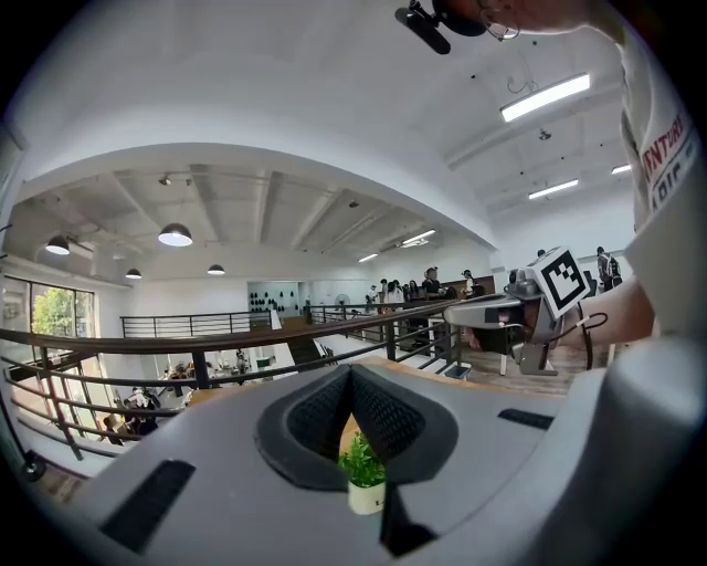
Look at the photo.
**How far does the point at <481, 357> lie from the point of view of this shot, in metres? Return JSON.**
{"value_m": 2.288}

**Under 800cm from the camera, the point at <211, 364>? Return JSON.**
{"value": true}

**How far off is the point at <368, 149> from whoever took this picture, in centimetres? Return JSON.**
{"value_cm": 143.9}

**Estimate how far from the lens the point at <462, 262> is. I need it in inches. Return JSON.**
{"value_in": 191.7}

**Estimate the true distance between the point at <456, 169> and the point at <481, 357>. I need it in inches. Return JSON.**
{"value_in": 145.3}

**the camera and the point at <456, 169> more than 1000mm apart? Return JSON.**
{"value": true}

